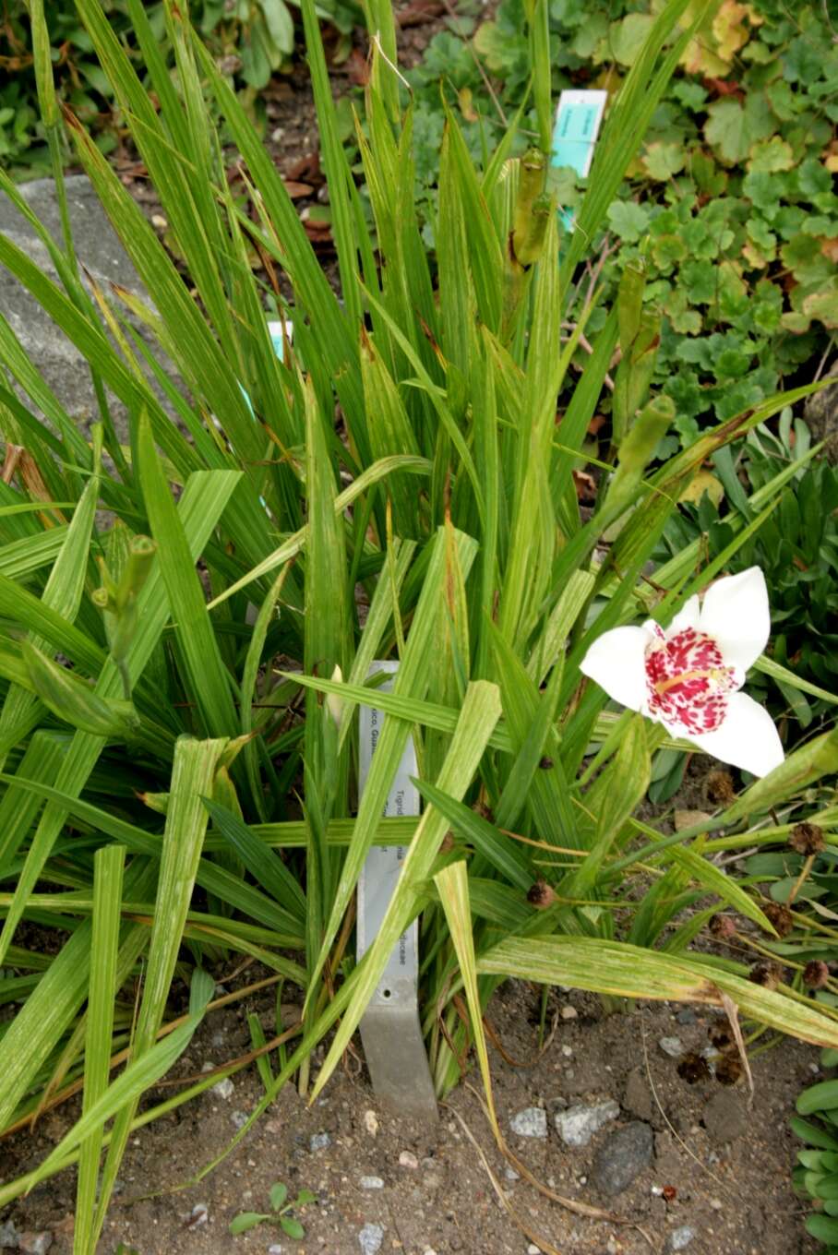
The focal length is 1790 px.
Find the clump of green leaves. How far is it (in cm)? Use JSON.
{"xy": [276, 1213], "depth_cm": 120.8}
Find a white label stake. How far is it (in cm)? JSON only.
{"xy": [401, 966], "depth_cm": 115.1}
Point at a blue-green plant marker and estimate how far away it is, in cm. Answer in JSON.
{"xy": [576, 136], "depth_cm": 196.3}
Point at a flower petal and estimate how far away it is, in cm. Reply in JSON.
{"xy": [737, 616], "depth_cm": 102.1}
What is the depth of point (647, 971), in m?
1.01
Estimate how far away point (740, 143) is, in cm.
188.0
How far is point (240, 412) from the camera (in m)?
1.25
